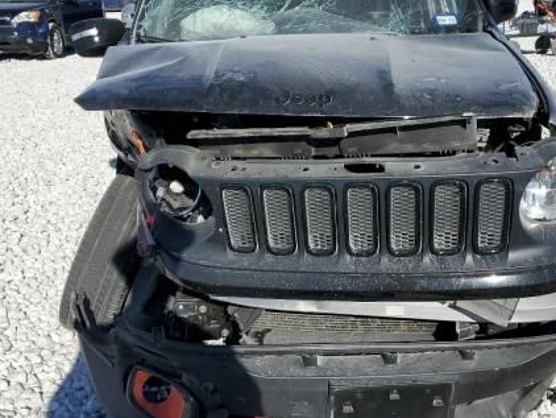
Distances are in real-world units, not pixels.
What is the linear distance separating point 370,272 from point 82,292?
1.25 metres

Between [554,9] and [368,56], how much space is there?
19.8 m

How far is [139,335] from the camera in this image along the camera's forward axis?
2213 millimetres

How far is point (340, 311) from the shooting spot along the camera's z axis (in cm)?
221

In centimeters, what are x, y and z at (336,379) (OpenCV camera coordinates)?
(18, 53, 207)

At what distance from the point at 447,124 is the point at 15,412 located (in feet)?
7.08

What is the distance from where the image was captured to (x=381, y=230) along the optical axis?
203 cm

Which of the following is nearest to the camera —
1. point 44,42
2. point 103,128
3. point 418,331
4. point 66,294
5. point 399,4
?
point 418,331

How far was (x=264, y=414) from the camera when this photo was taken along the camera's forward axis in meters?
2.20

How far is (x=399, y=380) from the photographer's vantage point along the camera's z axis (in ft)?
6.82

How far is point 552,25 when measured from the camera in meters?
9.59

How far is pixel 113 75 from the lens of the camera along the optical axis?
2.67 meters

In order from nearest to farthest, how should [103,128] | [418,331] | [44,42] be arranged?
1. [418,331]
2. [103,128]
3. [44,42]

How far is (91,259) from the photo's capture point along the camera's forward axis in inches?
112

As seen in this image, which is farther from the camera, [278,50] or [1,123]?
[1,123]

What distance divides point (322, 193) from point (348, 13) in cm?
173

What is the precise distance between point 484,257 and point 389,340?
1.79 feet

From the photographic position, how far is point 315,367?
210 centimetres

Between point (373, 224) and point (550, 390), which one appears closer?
point (373, 224)

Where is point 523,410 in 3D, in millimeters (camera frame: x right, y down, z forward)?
(885, 726, 2365)

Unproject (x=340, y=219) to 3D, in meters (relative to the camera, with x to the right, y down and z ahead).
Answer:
(0.19, 0.03, 2.02)

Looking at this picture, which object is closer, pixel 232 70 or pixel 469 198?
pixel 469 198

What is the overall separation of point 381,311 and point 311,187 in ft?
1.72
